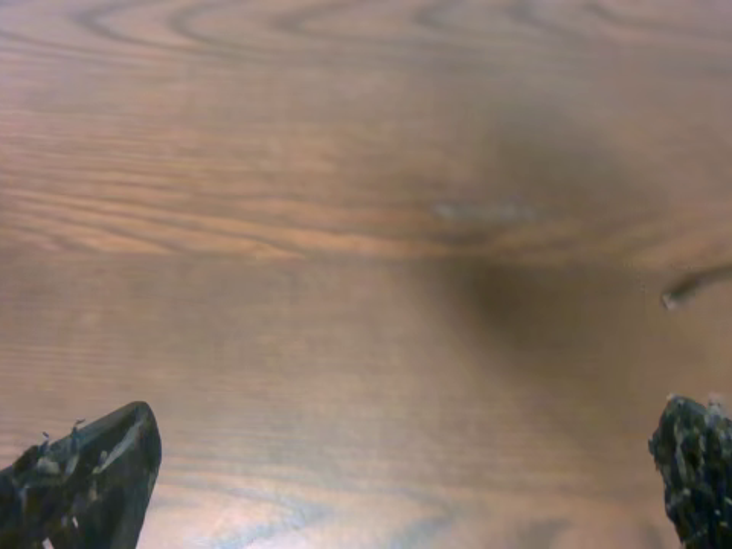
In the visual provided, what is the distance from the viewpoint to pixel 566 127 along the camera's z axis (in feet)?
1.386

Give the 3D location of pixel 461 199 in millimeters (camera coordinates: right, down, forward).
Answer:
(79, -62, 403)

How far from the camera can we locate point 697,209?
15.18 inches

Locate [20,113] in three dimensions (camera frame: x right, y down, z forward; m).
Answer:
(-0.310, -0.145, 0.462)

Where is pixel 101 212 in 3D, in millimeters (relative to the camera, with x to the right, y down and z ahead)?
(-216, -51, 419)

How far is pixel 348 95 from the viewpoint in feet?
1.469

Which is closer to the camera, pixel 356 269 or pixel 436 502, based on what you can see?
pixel 436 502

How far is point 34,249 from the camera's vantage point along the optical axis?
1.347 ft

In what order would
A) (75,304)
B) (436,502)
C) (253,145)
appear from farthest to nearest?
(253,145) → (75,304) → (436,502)

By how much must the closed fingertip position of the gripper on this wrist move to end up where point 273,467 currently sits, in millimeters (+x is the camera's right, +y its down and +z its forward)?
(-68, 96, 245)

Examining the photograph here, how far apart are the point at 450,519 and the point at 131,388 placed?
0.790 ft

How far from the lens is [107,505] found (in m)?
0.084

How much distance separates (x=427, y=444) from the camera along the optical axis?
13.28 inches

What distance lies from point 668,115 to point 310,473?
16.58 inches

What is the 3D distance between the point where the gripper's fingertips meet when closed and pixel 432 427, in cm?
26.0

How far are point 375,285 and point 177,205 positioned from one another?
179 mm

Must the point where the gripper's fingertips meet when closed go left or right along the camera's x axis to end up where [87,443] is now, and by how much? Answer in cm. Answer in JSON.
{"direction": "left", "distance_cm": 4.9}

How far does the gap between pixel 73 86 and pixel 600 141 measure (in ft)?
1.570

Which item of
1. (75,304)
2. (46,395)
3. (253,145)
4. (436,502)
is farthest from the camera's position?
(253,145)

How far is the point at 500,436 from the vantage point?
0.335 metres

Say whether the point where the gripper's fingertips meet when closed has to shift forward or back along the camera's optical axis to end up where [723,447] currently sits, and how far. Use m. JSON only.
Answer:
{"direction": "back", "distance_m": 0.022}

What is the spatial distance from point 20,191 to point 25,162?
29 millimetres

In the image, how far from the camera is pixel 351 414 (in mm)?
348

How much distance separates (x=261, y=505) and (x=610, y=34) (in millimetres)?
506

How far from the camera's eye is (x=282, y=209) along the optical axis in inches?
16.14

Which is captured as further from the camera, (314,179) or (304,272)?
(314,179)
